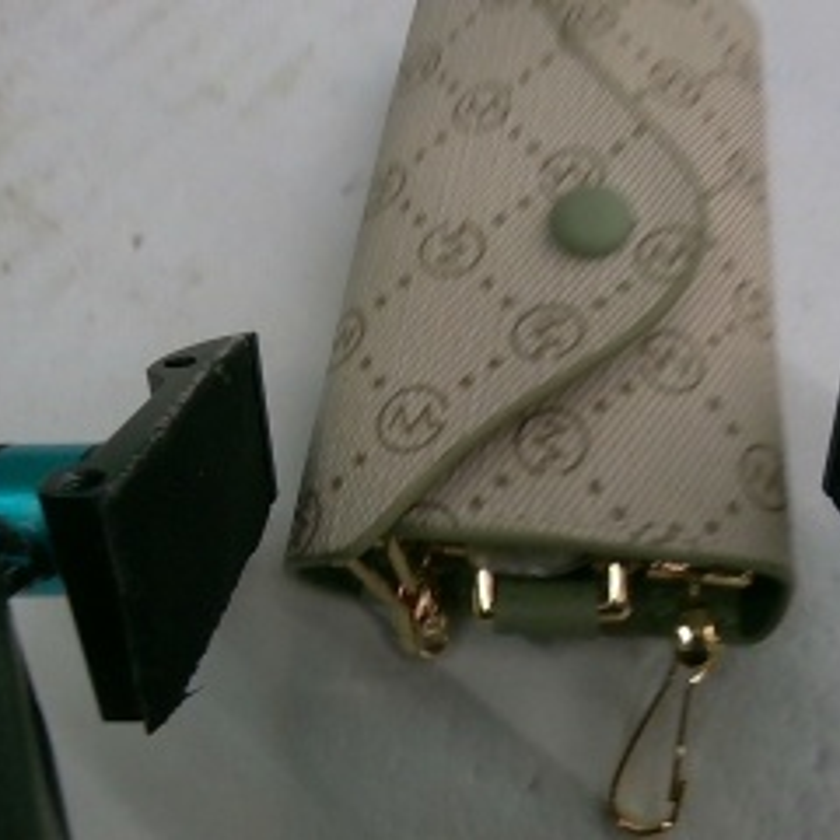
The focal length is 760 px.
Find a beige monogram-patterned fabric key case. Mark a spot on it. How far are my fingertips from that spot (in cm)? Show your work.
Where the fingertips would meet: pixel (549, 463), depth: about 11.2 cm
Beige monogram-patterned fabric key case: pixel (544, 491), depth: about 8.5 cm
Ahead = object depth - fingertip depth = 8.5 - 11.2 = -2.7 cm
Right of the fingertips: about -0.3 cm
Down from the fingertips: about 0.2 cm
Distance = sqrt(ahead^2 + right^2 + down^2) = sqrt((-2.7)^2 + (-0.3)^2 + 0.2^2) = 2.7 cm
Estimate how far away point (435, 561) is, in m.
0.091
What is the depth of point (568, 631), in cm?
9.3
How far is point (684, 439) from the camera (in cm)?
9.0
